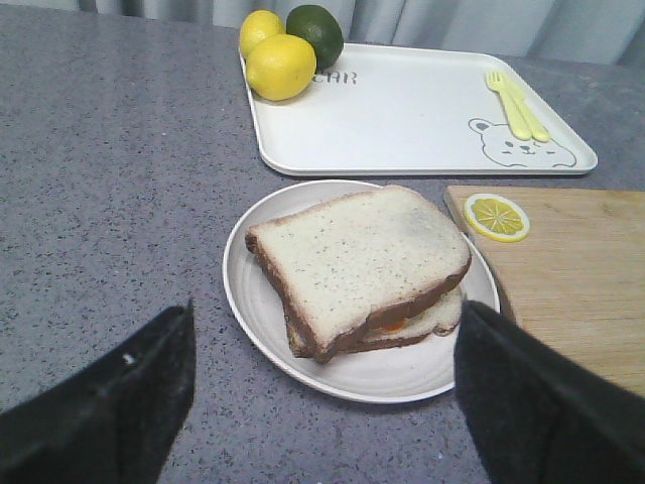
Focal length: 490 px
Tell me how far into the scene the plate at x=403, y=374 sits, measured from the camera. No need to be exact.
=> Depth: 32 cm.
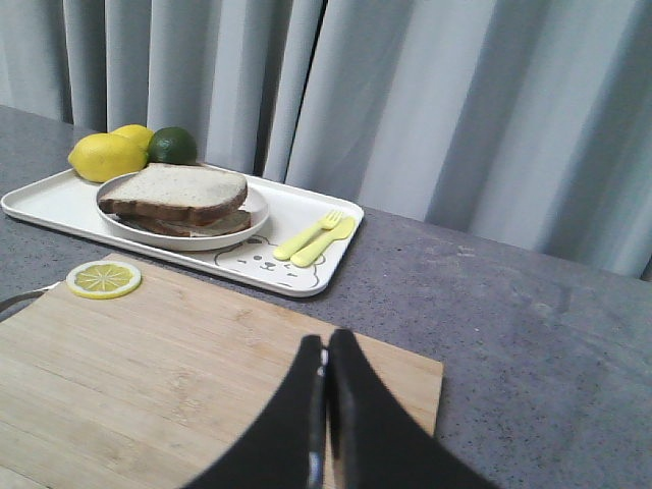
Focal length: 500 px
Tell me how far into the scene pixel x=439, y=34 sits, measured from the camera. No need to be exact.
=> Depth: 66 cm.
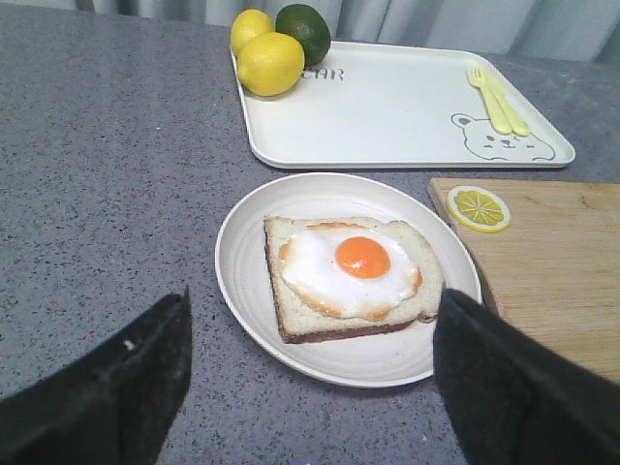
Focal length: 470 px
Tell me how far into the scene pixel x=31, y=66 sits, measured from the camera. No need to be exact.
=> Depth: 51 cm.
